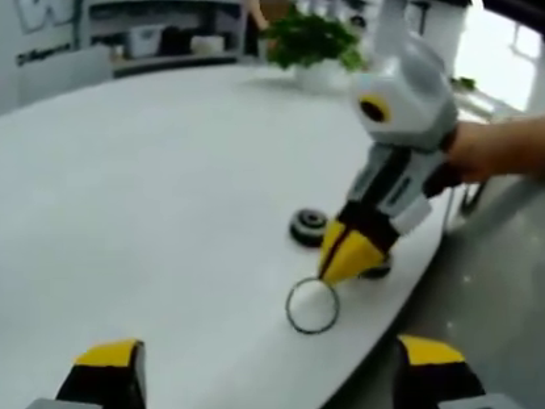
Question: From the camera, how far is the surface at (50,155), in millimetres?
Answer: 397 mm

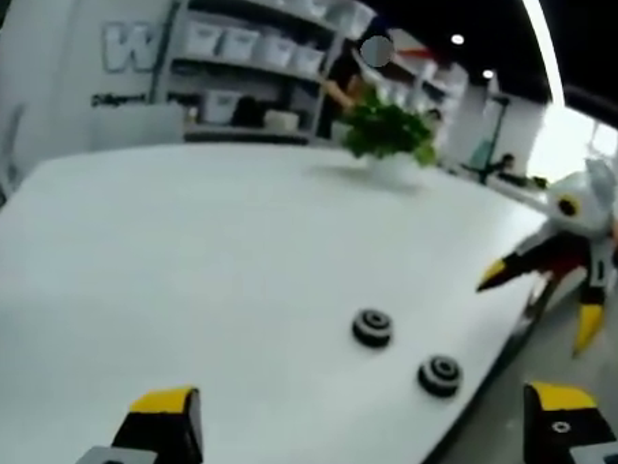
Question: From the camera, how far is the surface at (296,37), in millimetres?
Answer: 2359 mm

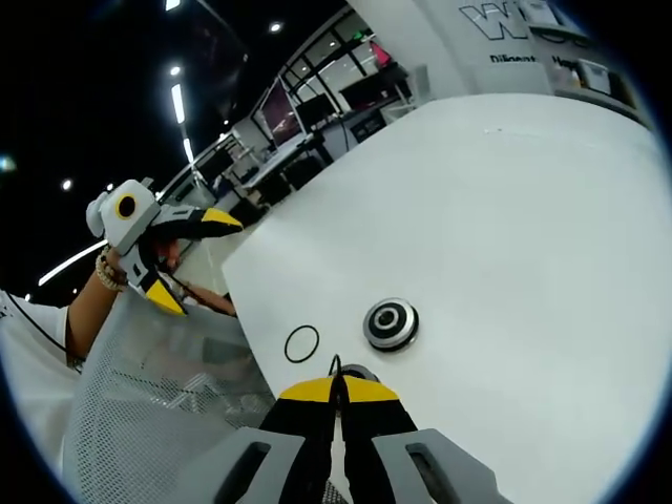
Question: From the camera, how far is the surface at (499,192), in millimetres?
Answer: 204 mm

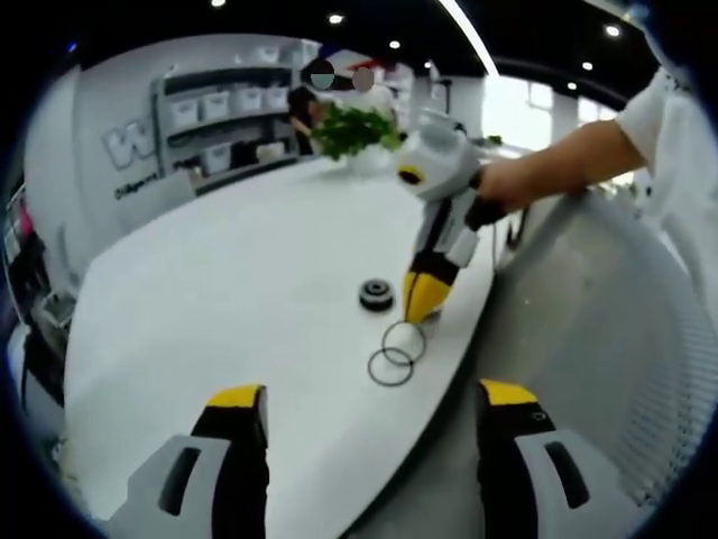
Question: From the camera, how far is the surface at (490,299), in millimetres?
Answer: 318 mm

